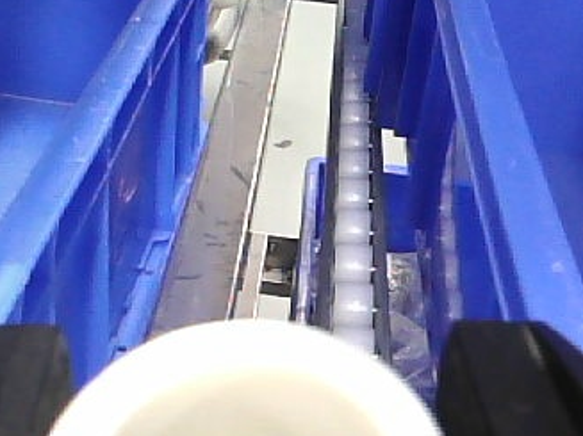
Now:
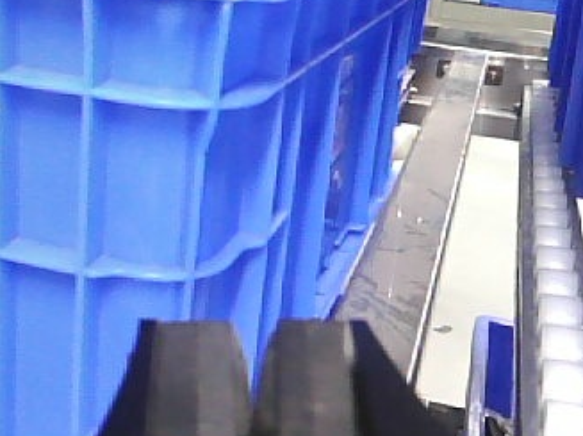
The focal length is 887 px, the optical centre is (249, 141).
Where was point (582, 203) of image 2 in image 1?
[382, 139]
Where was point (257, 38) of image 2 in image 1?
out of view
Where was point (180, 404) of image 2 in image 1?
on the gripper
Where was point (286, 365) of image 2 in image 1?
on the gripper
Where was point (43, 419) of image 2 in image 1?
out of view
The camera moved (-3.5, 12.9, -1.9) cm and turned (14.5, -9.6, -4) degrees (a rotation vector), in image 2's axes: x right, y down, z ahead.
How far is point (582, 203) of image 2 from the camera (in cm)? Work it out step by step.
In image 1: (382, 139)
Lens distortion: small
Corrected for the turn = (382, 139) rotated by (-14.5, 9.6, 4) degrees = (539, 389)
Disparity in y = 389 - 203 = 186 px
Pixels from centre = 389 - 141 = 248 px
Depth = (focal length * move down - pixels from centre * move ahead) / disparity = (887 * 12.9 - 248 * (-1.9)) / 186 = (11442.3 - (-471.2)) / 186 = 11913.5 / 186 = 64.1 cm
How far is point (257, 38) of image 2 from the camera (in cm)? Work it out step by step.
In image 1: out of view, so can't triangulate
Depth by eye ~ 23.1 cm
